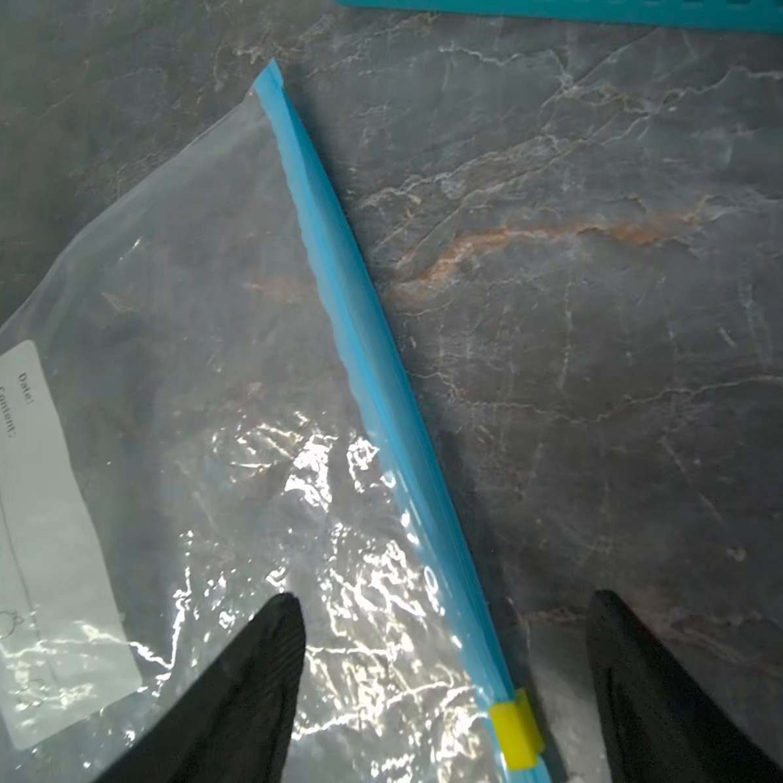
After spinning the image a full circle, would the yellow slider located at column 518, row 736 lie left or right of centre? Right.
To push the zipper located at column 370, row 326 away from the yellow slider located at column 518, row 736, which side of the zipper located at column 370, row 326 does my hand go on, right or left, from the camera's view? Right.
